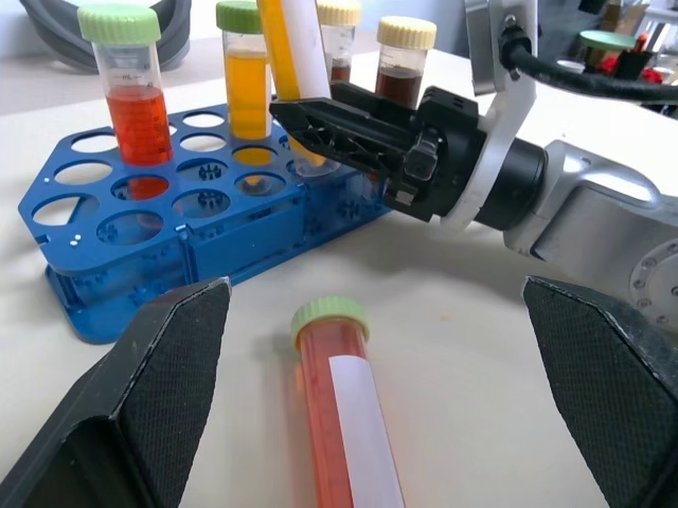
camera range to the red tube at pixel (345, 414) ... 15.3 centimeters
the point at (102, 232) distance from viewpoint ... 19.3 centimeters
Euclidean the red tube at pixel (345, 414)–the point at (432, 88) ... 15.6 centimeters
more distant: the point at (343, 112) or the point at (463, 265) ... the point at (463, 265)
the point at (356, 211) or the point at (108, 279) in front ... the point at (108, 279)
